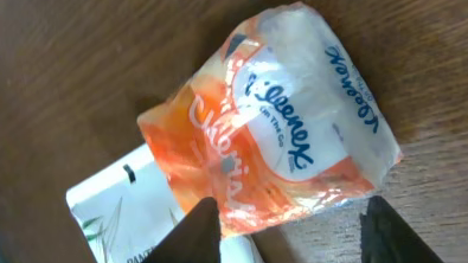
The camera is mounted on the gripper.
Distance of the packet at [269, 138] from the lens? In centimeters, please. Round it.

10 centimeters

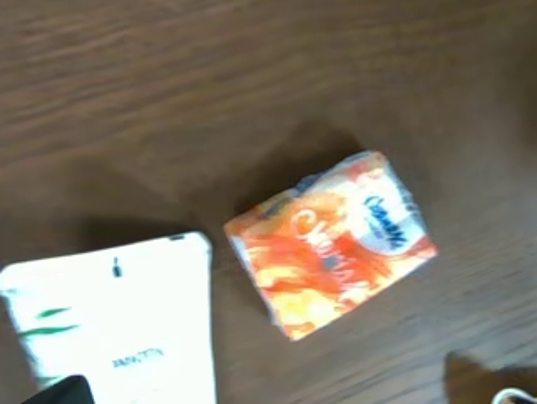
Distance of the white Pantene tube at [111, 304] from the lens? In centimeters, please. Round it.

19 centimeters

